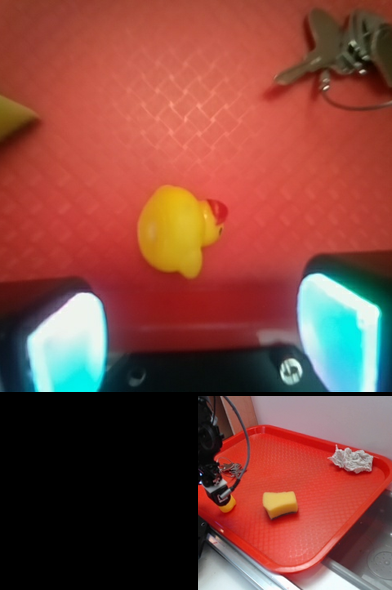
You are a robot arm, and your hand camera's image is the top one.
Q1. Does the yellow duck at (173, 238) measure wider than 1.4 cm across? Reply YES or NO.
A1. YES

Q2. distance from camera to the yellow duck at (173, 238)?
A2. About 9.2 cm.

